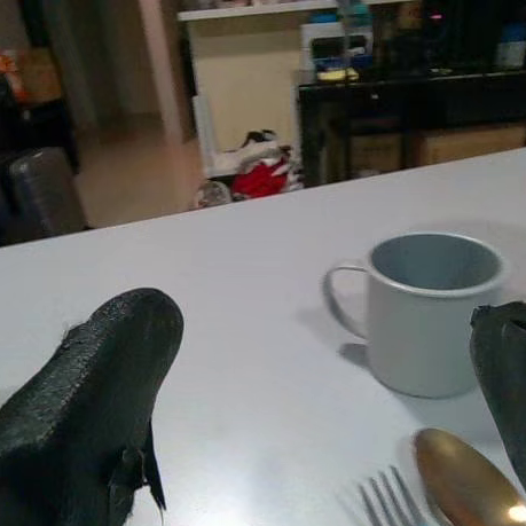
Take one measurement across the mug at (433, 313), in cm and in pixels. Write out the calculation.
Real size ≈ 8.0 cm
Opposite edges: (364, 337), (498, 292)
Size in the image = √((498 − 364)² + (337 − 292)²) = 141 px
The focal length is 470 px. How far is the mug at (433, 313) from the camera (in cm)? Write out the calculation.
Distance from the camera = focal length × real size ÷ size in the image = 470 × 8.0 ÷ 141 = 26.7 cm
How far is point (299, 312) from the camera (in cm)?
38.6
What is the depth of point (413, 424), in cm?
27.4
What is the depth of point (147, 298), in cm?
8.5
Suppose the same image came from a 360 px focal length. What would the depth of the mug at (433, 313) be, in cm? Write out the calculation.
Distance from the camera = focal length × real size ÷ size in the image = 360 × 8.0 ÷ 141 = 20.4 cm
